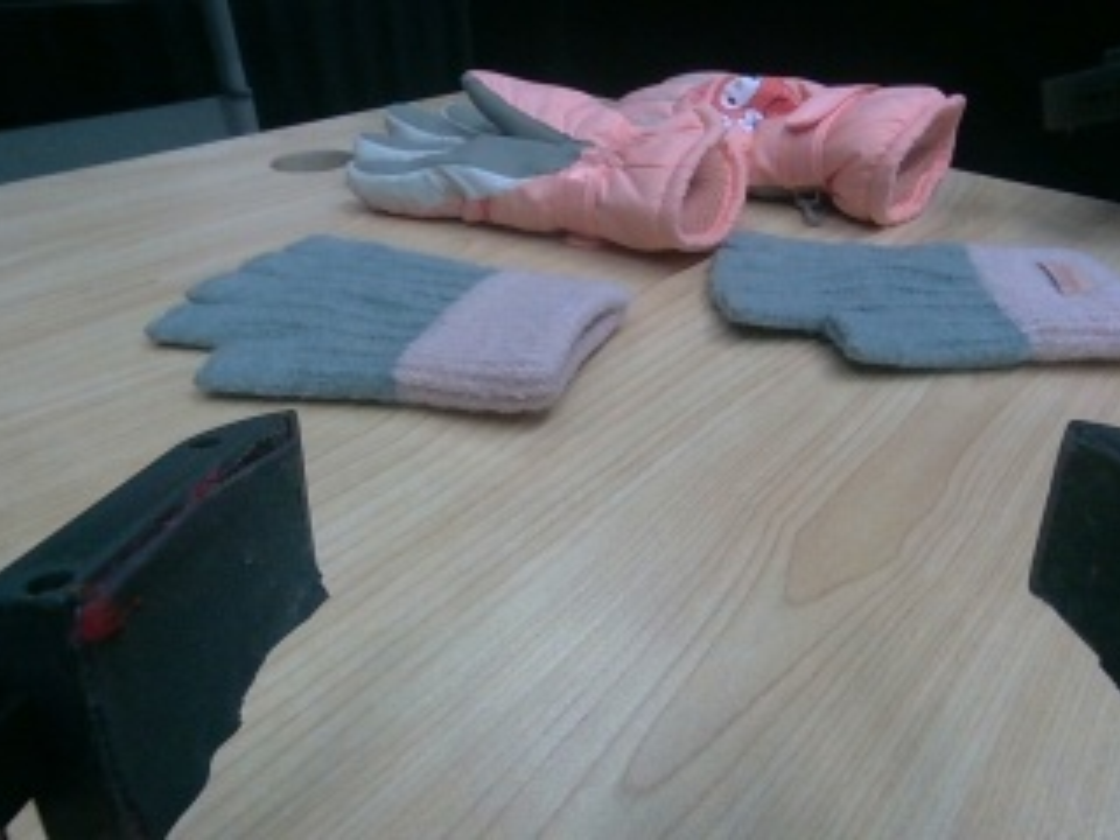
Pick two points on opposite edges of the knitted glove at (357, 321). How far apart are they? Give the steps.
Actual size ~ 15.9 cm
Edges: (174, 309), (607, 339)
Size in the image = sqrt((607 - 174)**2 + (339 - 309)**2) = 434 px
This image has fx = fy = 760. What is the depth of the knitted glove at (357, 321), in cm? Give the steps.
Distance = focal length * actual size / size in the image = 760 * 15.9 / 434 = 27.8 cm
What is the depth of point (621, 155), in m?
0.33
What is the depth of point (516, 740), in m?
0.14
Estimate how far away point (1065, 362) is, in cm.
26.8
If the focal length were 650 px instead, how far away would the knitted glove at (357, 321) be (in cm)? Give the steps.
Distance = focal length * actual size / size in the image = 650 * 15.9 / 434 = 23.8 cm
